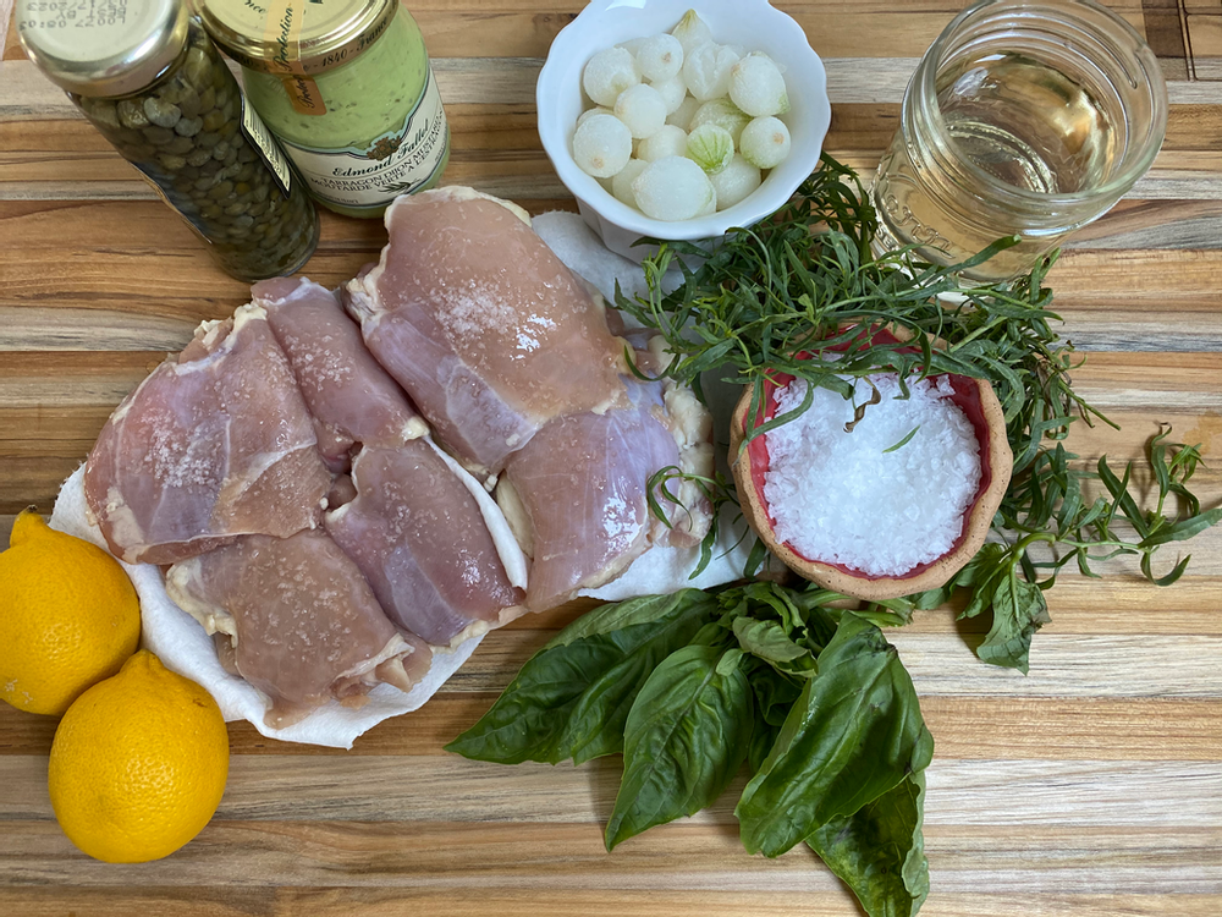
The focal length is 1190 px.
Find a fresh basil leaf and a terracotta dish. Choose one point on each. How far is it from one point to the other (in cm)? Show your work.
Fresh basil leaf: pixel (585, 682), depth ≈ 45.8 cm
Terracotta dish: pixel (849, 577), depth ≈ 41.6 cm
Gap across the image ≈ 10.3 cm
Depth gap = 45.8 − 41.6 = 4.2 cm
Total distance = √(gap across the image² + depth gap²) = √(10.3² + 4.2²) = 11.1 cm
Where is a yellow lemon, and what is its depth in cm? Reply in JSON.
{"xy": [138, 764], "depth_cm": 41.4}
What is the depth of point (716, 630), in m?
0.453
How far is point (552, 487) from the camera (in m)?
0.446
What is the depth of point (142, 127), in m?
0.386
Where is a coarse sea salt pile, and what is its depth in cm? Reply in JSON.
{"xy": [871, 478], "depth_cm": 43.4}
